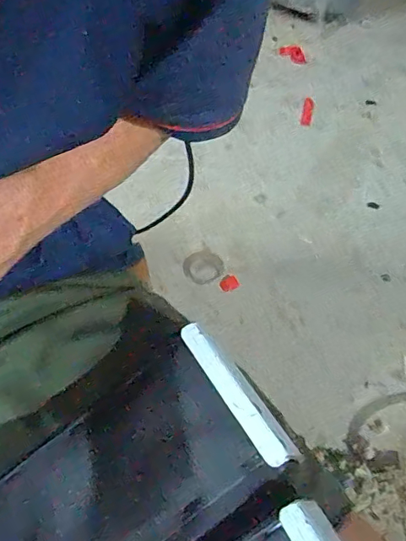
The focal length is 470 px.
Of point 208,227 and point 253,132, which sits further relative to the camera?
point 253,132

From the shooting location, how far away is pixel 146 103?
267mm

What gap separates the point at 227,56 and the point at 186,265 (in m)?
0.493

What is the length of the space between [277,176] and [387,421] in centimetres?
49.6

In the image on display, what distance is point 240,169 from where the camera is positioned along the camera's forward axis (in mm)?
885

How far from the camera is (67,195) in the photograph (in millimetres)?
266

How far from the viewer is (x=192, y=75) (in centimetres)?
25.9

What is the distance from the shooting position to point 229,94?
282mm

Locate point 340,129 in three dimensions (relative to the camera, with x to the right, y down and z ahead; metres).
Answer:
(0.296, -0.304, 1.018)

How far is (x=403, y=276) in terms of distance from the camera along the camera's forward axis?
73.9cm

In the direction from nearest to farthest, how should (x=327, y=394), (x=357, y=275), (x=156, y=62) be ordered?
(x=156, y=62) < (x=327, y=394) < (x=357, y=275)

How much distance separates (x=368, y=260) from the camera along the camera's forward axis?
0.757 metres

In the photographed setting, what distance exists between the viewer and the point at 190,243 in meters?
0.759

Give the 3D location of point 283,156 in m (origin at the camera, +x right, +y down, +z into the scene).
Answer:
(0.163, -0.232, 0.958)

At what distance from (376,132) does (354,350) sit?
0.566 m

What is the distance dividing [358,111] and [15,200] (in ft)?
3.257

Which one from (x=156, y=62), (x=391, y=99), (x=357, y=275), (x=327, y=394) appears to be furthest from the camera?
(x=391, y=99)

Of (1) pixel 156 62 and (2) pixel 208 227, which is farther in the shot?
(2) pixel 208 227

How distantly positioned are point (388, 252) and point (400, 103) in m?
0.495

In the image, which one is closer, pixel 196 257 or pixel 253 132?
pixel 196 257

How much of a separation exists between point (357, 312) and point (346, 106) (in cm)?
58.6

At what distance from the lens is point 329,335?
25.95 inches

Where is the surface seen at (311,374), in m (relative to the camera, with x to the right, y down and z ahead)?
(0.142, 0.137, 0.625)
